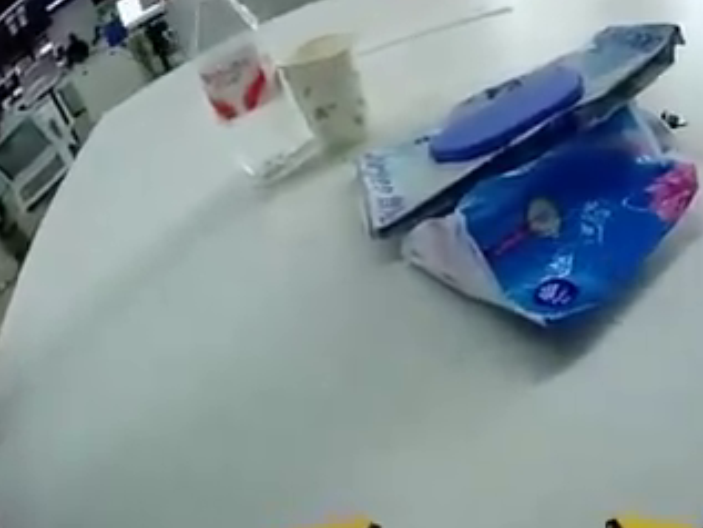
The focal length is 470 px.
Along the viewing direction, how far away is point (225, 76)?
A) 31.3 inches
B) 19.6 inches
C) 12.2 inches
Answer: C) 12.2 inches
If I'm looking through this camera, how far away is point (648, 41)?
A) 52.4 inches
B) 8.3 inches
C) 15.4 inches
D) 28.4 inches
Answer: B) 8.3 inches
Range to point (313, 526)?
A) 3.7 inches
B) 6.6 inches
C) 11.9 inches
Answer: B) 6.6 inches
Can you tell how far point (517, 480) is from the camera?
A) 2.7 inches
B) 5.9 inches
Answer: B) 5.9 inches
If I'm looking through this camera, how far away is point (579, 34)?
A) 34.7 inches
B) 4.0 inches
C) 8.1 inches
D) 16.8 inches
Answer: D) 16.8 inches
